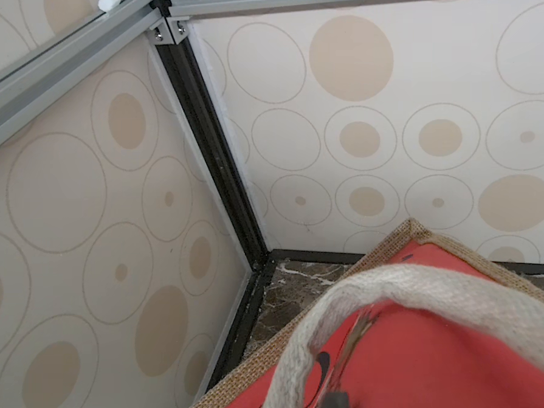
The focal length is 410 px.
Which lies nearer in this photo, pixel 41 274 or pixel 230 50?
pixel 41 274

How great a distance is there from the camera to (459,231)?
61.6 centimetres

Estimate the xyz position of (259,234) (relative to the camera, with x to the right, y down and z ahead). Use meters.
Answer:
(-0.015, 0.051, 0.750)

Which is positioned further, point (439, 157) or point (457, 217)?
point (457, 217)

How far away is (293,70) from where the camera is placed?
0.526 metres

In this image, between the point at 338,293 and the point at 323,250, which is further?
the point at 323,250

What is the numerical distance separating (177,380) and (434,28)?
0.538m

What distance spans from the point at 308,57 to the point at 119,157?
0.244m

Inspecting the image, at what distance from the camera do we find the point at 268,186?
0.678m

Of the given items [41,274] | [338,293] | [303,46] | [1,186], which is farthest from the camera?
[303,46]

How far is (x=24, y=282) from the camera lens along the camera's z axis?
1.297 feet

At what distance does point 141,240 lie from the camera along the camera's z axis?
52.7 cm

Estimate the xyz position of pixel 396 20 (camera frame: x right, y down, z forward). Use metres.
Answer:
(0.142, -0.195, 0.440)

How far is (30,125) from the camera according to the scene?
0.395m

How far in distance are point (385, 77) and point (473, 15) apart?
0.121 m

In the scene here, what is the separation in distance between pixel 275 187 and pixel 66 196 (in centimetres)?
31.7

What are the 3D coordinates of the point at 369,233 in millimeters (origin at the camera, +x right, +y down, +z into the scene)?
(168, 47, 676)

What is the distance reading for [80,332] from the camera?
0.449m

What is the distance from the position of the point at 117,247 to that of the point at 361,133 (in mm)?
329

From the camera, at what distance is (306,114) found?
563mm

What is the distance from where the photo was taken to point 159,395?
564 millimetres

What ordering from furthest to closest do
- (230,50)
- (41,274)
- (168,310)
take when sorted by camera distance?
1. (168,310)
2. (230,50)
3. (41,274)

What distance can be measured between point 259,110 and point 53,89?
0.263 meters
